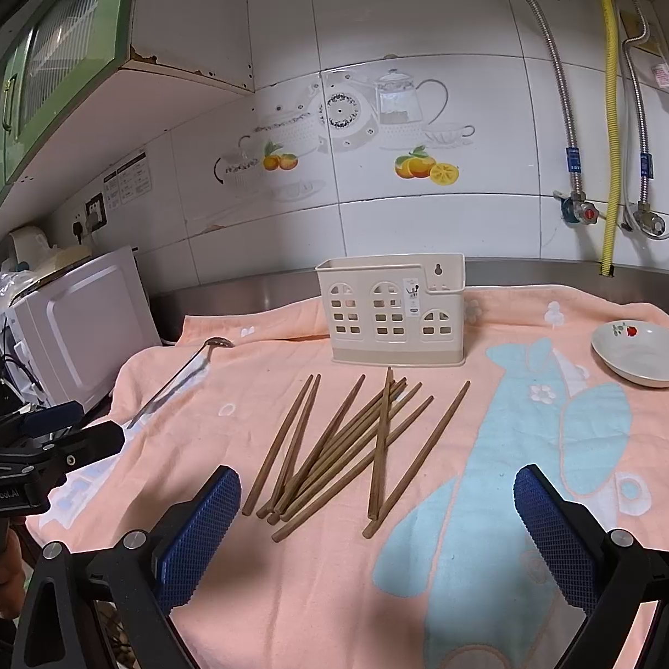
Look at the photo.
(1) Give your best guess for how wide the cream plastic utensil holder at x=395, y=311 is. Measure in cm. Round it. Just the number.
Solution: 19
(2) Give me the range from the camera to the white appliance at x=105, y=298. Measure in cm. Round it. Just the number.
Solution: 47
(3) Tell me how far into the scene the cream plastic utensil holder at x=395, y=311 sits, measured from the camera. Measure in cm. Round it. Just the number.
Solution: 43
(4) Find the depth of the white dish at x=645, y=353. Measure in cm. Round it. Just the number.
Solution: 39
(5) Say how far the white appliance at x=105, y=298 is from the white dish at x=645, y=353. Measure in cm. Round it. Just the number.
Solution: 92
